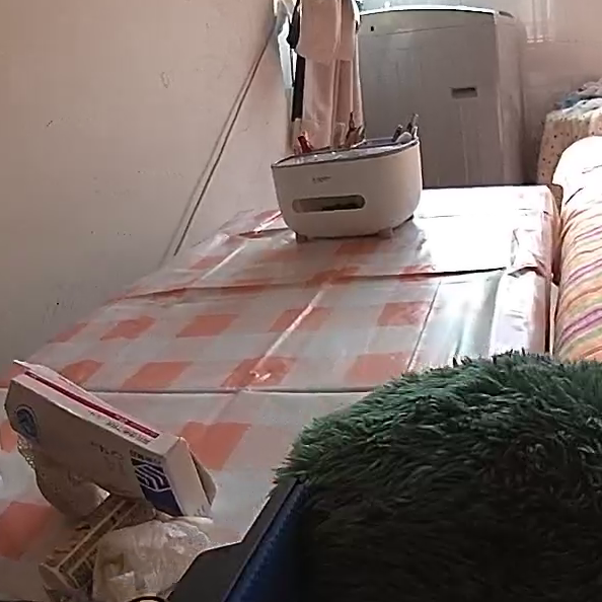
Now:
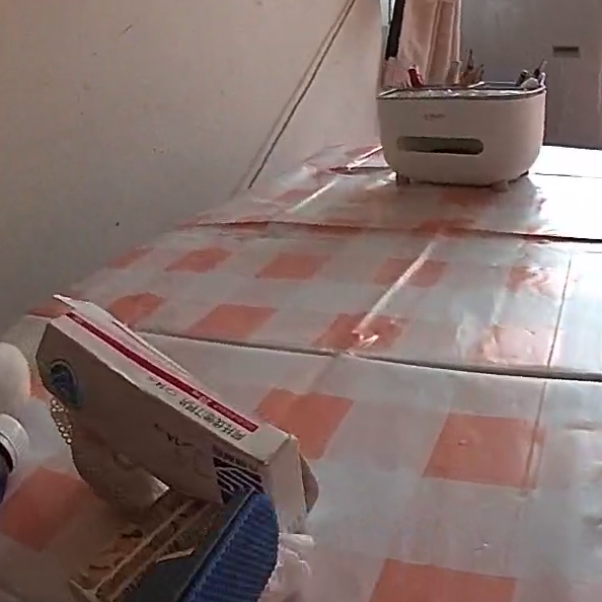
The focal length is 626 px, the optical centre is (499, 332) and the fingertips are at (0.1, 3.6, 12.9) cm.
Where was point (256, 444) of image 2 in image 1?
[158, 444]
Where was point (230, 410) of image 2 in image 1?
[141, 426]
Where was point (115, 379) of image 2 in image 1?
[59, 412]
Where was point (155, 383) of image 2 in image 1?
[88, 412]
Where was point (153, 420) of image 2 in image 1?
[89, 438]
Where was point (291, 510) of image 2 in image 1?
[194, 501]
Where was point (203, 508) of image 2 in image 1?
[133, 504]
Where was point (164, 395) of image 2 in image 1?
[94, 419]
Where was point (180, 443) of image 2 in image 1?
[109, 452]
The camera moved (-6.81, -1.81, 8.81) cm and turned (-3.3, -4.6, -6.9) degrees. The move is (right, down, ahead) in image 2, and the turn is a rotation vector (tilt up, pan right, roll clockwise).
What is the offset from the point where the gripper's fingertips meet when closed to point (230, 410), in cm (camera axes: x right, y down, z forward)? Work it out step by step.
In image 1: (141, 426)
Lens distortion: significant, but it mostly cancels in the depth
Corrected for the turn = (141, 426) rotated by (3.3, 4.6, 6.9) degrees = (200, 348)
Shift in y = 348 - 410 = -62 px
Pixels from centre = 348 - 332 = 16 px
Depth = (focal length × move down - pixels from centre × move ahead) / shift = (626 × (-1.81) - 16 × 8.81) / (-62) = (-1133.06 - 140.96) / (-62) = -1274.02 / (-62) = 20.5 cm
Right of the camera ≈ -9.5 cm
Down from the camera ≈ 2.8 cm
From the fingertips = (right, down, depth) - fingertips = (-9.5, 2.8, 20.5) - (0.1, 3.6, 12.9) = (-9.6, -0.8, 7.6) cm
Between the fingers? no
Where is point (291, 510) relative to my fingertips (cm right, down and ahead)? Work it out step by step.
In image 1: (194, 501)
Lens distortion: too large to triangulate
Estimated depth ≈ 23.5 cm
Right of the camera ≈ -8.4 cm
Down from the camera ≈ 7.1 cm
From the fingertips = (right, down, depth) - fingertips = (-8.4, 7.1, 23.5) - (0.1, 3.6, 12.9) = (-8.5, 3.5, 10.6) cm
Between the fingers? no
